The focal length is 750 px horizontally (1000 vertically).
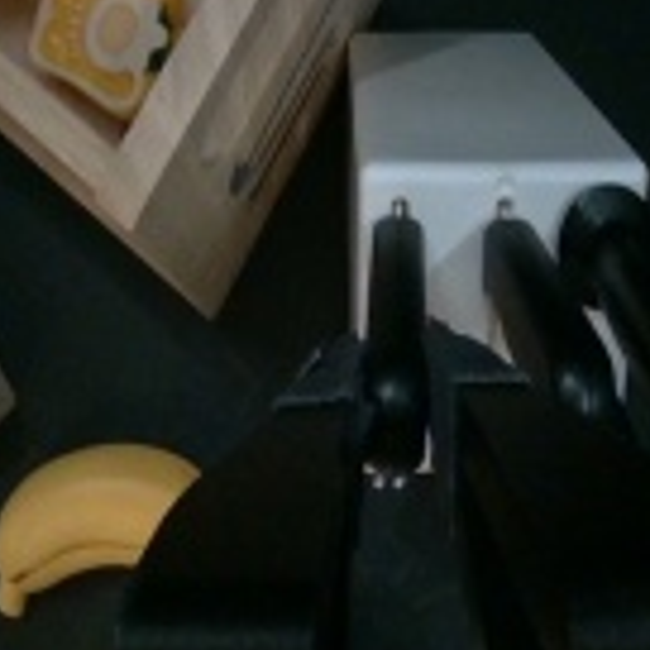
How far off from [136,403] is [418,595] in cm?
13.1

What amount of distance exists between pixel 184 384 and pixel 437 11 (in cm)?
16.5

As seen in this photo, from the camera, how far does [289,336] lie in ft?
1.054

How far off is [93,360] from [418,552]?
0.149 meters

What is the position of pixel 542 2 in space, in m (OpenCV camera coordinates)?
(0.098, -0.109, 0.329)

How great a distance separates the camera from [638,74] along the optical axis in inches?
12.78

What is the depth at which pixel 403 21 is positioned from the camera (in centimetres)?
32.9

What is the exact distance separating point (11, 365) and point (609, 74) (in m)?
0.276

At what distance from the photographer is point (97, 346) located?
0.323 meters

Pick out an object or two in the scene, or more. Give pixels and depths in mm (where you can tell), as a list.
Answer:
- cleaver (394, 284)
- white knife block (494, 164)
- banana (88, 523): 285 mm

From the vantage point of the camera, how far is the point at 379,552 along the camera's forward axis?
0.314 metres

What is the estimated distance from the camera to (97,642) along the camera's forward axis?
1.016 feet

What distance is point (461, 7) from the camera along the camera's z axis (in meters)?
0.329

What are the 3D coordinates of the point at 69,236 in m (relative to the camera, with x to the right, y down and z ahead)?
(-0.110, -0.029, 0.328)

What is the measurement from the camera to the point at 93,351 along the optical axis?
323 mm
